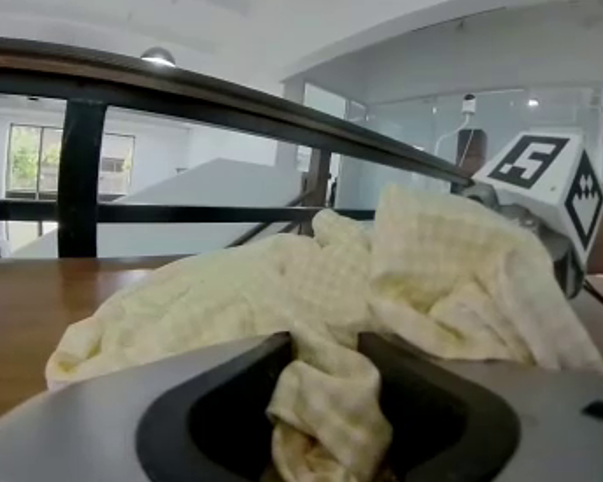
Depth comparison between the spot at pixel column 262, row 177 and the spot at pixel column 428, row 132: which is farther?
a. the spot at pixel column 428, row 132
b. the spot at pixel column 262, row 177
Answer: a
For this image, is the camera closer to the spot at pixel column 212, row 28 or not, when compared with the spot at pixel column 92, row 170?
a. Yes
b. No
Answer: b
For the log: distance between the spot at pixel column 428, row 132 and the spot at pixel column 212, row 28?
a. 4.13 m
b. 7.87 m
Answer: a
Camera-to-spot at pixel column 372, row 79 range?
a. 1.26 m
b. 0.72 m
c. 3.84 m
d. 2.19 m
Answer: c
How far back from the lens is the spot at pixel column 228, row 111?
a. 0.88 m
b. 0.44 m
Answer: b
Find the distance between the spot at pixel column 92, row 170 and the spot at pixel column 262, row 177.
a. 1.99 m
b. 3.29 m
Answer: a
